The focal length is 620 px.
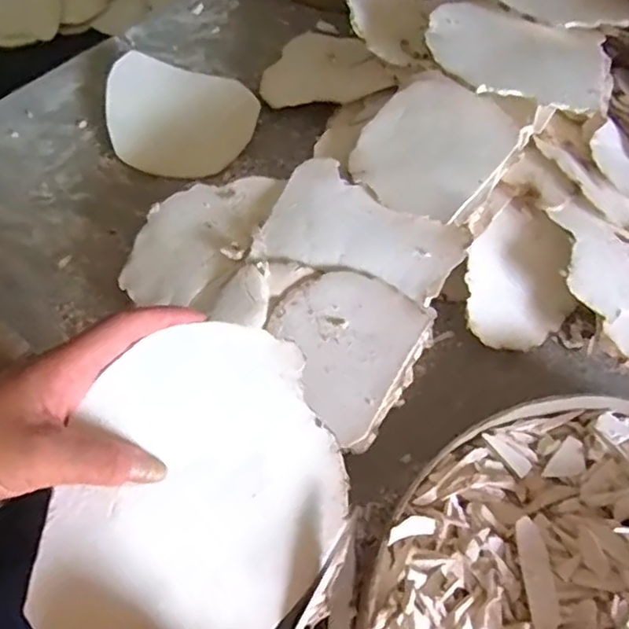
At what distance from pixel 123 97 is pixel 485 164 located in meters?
0.316

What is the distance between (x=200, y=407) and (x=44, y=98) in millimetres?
380

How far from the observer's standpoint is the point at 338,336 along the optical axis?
1.306 ft

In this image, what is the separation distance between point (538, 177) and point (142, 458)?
362 mm

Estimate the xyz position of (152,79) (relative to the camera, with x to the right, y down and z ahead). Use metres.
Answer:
(-0.145, -0.210, 0.559)

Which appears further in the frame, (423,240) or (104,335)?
(423,240)

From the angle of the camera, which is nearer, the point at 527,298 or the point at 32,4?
the point at 527,298

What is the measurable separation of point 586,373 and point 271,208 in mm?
259

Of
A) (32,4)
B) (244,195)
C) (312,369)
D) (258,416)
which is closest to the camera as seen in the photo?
(258,416)

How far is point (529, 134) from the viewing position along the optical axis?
0.481 metres

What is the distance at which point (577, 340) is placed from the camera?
1.540 feet

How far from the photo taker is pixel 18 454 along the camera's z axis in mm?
261

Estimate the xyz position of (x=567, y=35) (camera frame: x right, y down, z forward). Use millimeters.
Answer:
(203, -223, 501)

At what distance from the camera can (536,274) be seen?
0.476 meters

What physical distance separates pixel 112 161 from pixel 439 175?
27.2 cm

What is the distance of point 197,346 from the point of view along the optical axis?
330 millimetres

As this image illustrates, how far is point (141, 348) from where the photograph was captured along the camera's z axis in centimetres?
31.9

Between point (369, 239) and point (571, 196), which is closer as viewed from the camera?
point (369, 239)

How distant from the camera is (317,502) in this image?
12.52 inches

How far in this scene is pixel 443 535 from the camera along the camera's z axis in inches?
14.16

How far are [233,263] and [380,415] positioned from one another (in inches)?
5.58

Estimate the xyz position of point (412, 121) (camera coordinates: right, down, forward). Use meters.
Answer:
(0.072, -0.142, 0.458)

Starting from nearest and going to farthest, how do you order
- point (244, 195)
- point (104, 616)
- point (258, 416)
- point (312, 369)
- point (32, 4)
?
point (104, 616), point (258, 416), point (312, 369), point (244, 195), point (32, 4)
